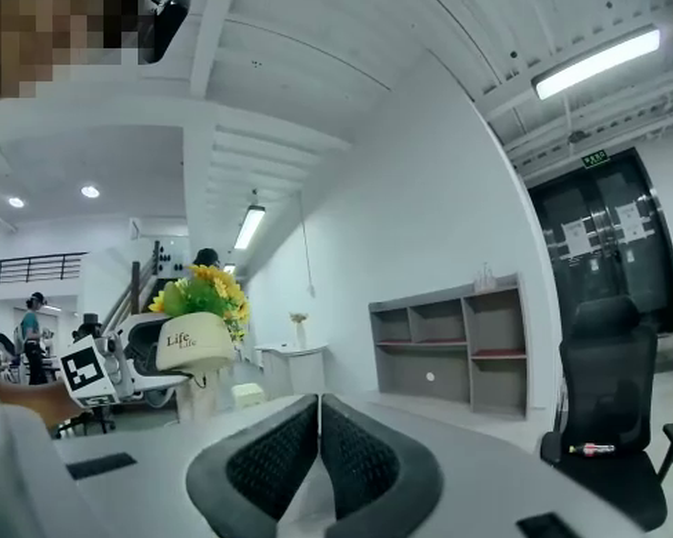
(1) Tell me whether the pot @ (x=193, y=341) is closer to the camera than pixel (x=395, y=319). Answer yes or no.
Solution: yes
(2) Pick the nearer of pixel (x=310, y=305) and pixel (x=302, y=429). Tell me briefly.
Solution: Pixel (x=302, y=429) sits closer.
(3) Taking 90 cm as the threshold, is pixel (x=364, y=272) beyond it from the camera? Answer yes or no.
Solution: yes
